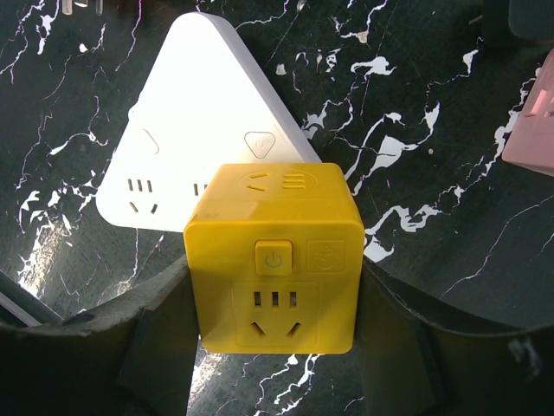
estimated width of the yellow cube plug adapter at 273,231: 5.7 centimeters
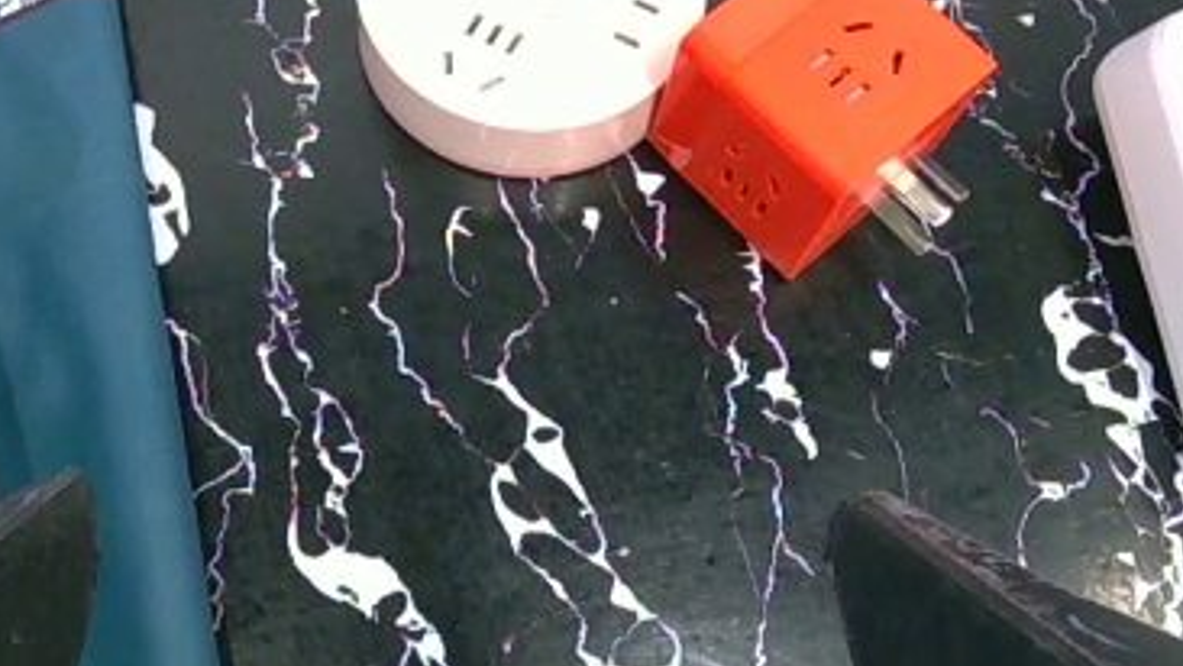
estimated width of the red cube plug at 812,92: 8.2 centimeters
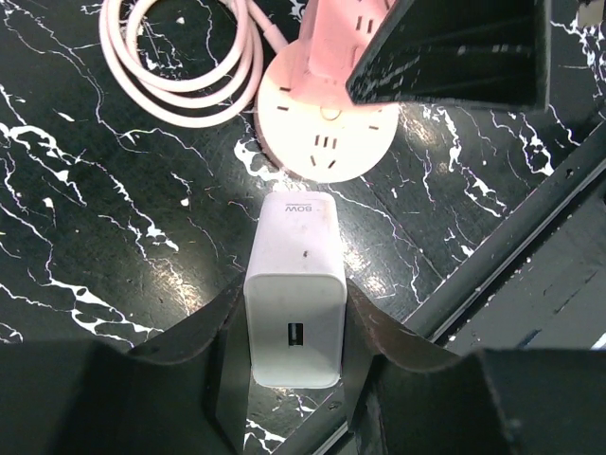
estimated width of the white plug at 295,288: 3.0 centimeters
